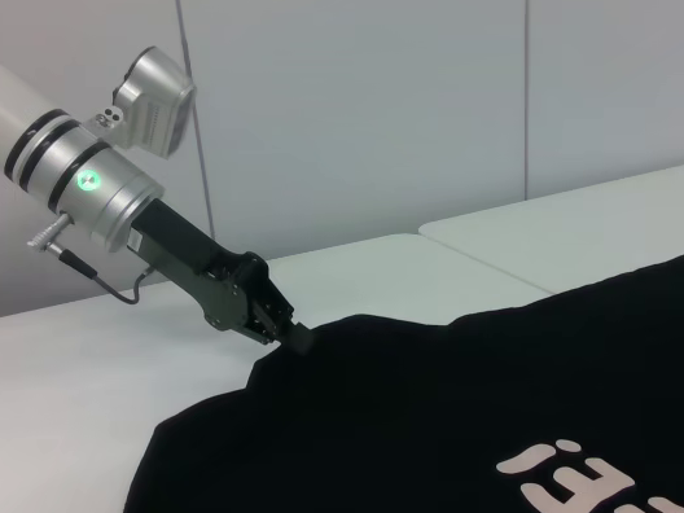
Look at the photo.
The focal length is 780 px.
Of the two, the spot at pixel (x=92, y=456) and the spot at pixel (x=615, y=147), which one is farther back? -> the spot at pixel (x=615, y=147)
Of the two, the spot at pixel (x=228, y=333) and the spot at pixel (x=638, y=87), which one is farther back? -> the spot at pixel (x=638, y=87)
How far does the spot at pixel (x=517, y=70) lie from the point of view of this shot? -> about 92.6 centimetres
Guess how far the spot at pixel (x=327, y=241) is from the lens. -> about 89.6 centimetres
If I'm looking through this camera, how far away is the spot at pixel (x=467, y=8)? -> about 88.1 centimetres
